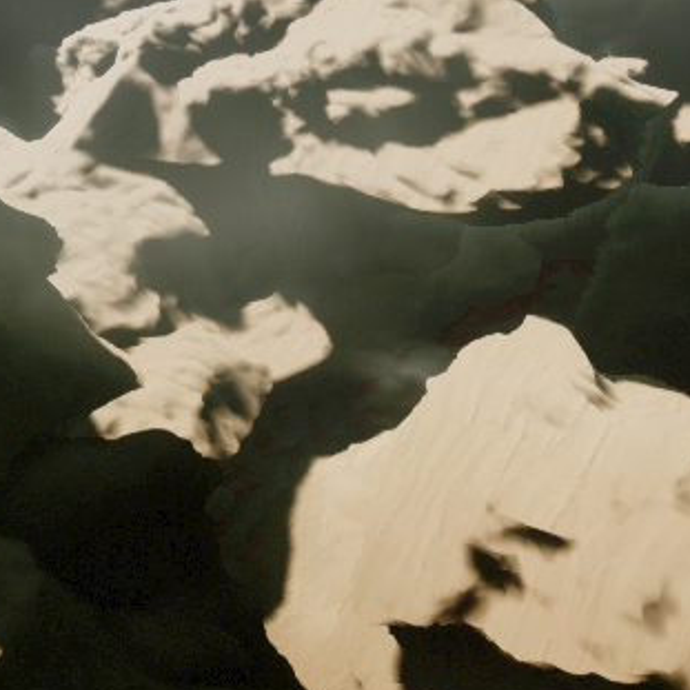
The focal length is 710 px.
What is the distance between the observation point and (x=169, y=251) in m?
44.6

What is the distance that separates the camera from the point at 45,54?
205 ft

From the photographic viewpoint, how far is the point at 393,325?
154 feet

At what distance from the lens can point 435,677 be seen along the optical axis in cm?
2483

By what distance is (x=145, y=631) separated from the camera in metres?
18.6

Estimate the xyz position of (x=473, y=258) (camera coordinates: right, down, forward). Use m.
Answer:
(9.65, -6.39, 54.43)

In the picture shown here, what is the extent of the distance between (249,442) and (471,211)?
17.0 meters

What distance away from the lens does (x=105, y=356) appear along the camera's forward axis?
27.2 meters

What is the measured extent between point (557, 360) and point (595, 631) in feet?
41.9

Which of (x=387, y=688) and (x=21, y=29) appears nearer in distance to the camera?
(x=387, y=688)

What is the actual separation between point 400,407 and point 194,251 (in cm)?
1648

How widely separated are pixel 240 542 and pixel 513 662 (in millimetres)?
14401

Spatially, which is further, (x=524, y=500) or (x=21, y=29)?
(x=21, y=29)

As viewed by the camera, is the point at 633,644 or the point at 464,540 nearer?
the point at 633,644

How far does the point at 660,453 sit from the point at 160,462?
1787cm

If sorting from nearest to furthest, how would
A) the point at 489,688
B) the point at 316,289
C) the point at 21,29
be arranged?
1. the point at 489,688
2. the point at 316,289
3. the point at 21,29

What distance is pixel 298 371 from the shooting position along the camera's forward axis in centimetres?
4132

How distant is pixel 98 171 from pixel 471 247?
27.4 metres

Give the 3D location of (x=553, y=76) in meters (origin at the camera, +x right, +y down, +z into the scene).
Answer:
(11.09, -14.23, 39.17)

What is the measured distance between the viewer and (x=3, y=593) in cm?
1341

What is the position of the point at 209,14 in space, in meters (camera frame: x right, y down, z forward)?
(-10.05, -24.17, 53.46)

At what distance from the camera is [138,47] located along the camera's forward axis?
51867mm

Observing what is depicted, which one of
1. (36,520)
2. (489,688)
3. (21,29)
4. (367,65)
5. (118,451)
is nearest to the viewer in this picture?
(36,520)
